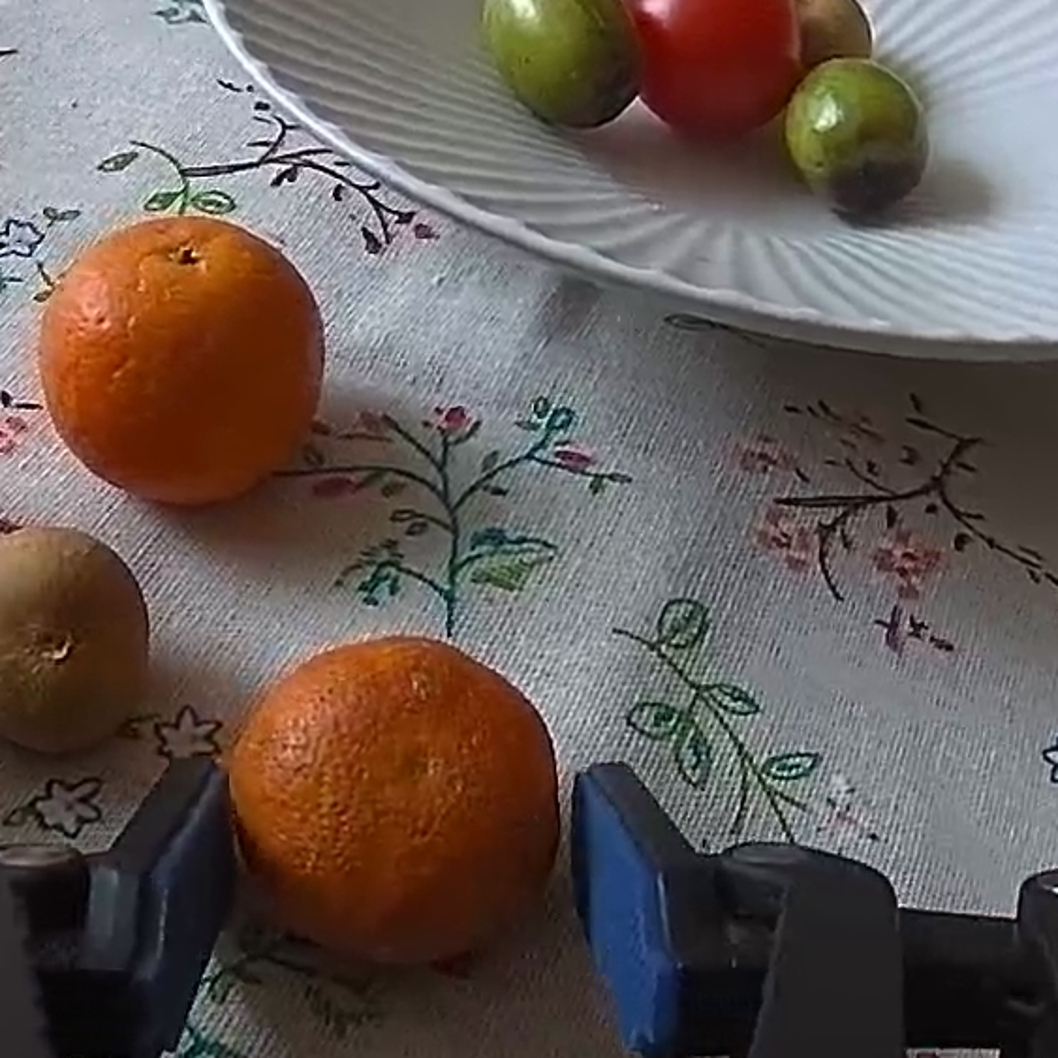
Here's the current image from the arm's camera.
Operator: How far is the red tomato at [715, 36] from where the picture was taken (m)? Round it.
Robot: Close to 0.25 meters.
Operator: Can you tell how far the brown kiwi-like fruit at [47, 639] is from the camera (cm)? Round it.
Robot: About 16 centimeters.
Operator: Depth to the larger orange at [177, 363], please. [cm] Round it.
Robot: Roughly 18 centimeters.
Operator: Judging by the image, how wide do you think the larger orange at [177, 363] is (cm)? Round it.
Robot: I'd say 4 centimeters.
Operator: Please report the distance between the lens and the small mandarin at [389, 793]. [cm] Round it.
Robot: It's about 14 centimeters away.
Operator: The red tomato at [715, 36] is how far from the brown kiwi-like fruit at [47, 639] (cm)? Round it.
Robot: 17 centimeters
